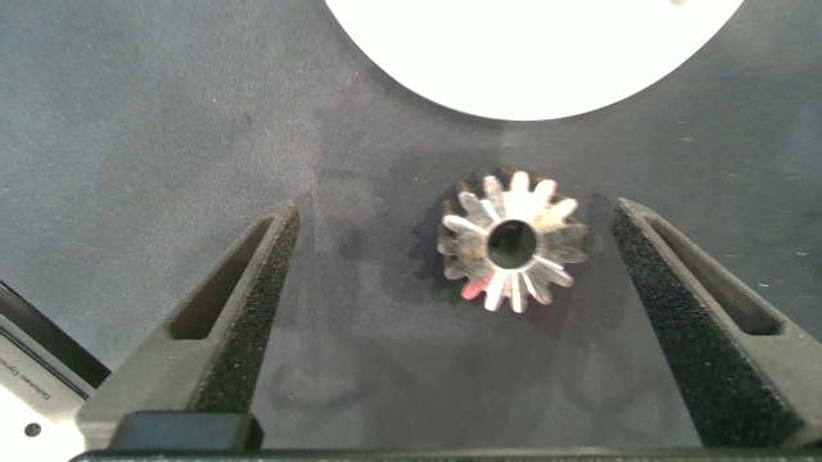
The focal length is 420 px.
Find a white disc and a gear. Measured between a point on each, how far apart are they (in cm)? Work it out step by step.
White disc: at (515, 59), depth ≈ 12.2 cm
Gear: at (509, 245), depth ≈ 12.4 cm
Gap across the image ≈ 5.5 cm
Depth gap = 12.4 - 12.2 = 0.2 cm
Distance = √(gap across the image² + depth gap²) = √(5.5² + 0.2²) = 5.5 cm
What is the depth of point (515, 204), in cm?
11.6
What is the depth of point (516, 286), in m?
0.123
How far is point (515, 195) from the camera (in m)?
0.115
